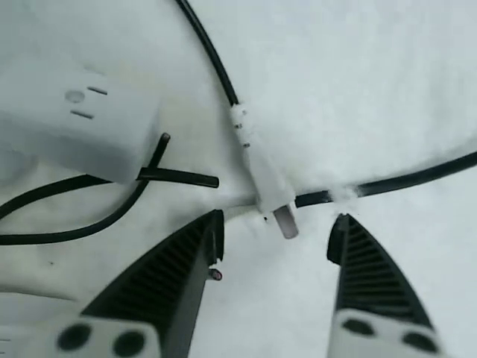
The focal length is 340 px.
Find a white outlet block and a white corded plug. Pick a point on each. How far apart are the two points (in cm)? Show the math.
White outlet block: at (75, 118), depth ≈ 10.2 cm
White corded plug: at (276, 194), depth ≈ 14.2 cm
Gap in the image plane ≈ 7.0 cm
Depth gap = 14.2 − 10.2 = 4.0 cm
Straight-line distance = √(gap in the image plane² + depth gap²) = √(7.0² + 4.0²) = 8.1 cm
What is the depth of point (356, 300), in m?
0.085
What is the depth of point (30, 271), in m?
0.172
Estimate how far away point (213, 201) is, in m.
0.146
